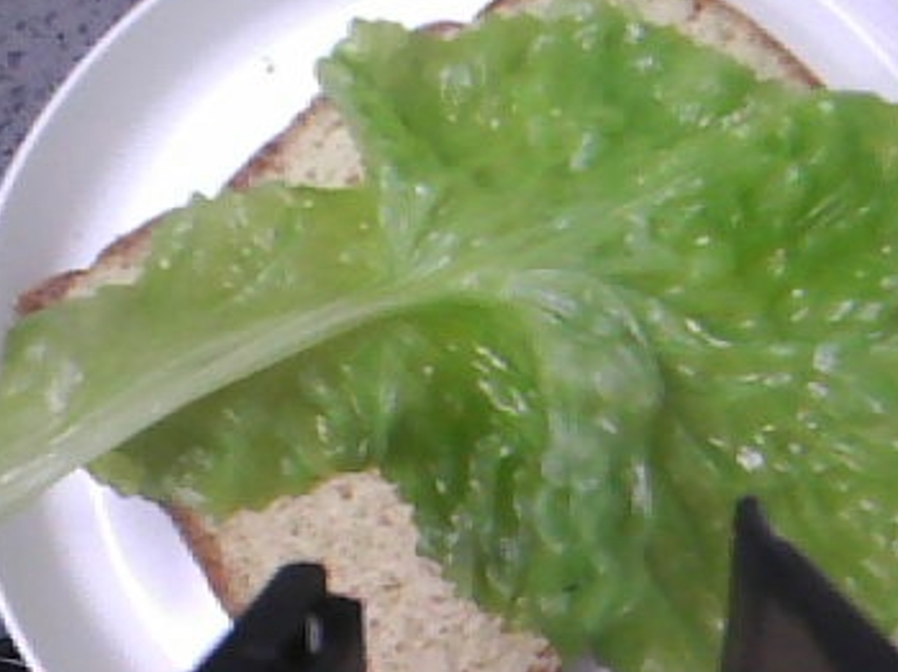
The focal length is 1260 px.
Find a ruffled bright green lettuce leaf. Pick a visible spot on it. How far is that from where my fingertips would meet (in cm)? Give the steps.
Where the fingertips would meet: at (546, 648), depth: about 11.7 cm
Ruffled bright green lettuce leaf: at (637, 285), depth: about 20.4 cm
Forward = object depth - fingertip depth = 20.4 - 11.7 = 8.7 cm
Right of the fingertips: about 1.7 cm
Down from the fingertips: about -3.4 cm
Total distance = sqrt(forward^2 + right^2 + down^2) = sqrt(8.7^2 + 1.7^2 + (-3.4)^2) = 9.5 cm
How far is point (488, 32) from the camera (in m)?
0.234
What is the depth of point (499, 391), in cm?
20.3
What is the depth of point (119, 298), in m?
0.211
